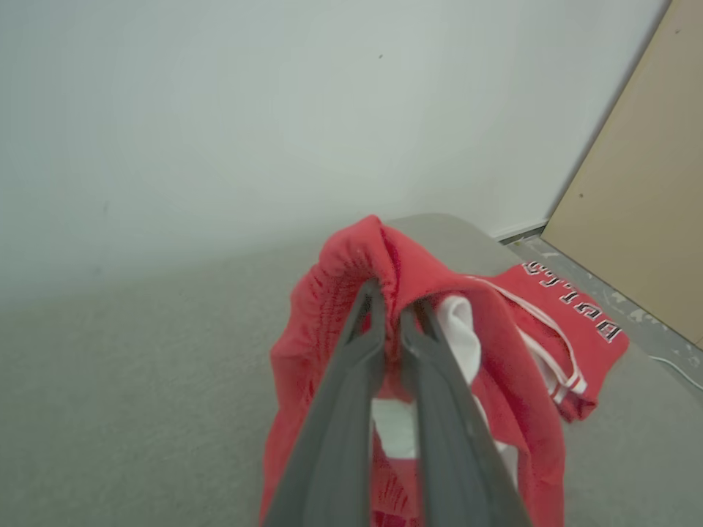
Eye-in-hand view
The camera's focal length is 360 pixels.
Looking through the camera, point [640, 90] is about 91.5 centimeters away.
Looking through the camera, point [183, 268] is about 56.5 centimeters away.
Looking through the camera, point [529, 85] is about 76.7 centimeters away.
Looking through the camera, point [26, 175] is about 39.4 centimeters away.
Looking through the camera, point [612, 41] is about 83.8 centimeters away.
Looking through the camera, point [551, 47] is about 73.3 centimeters away.
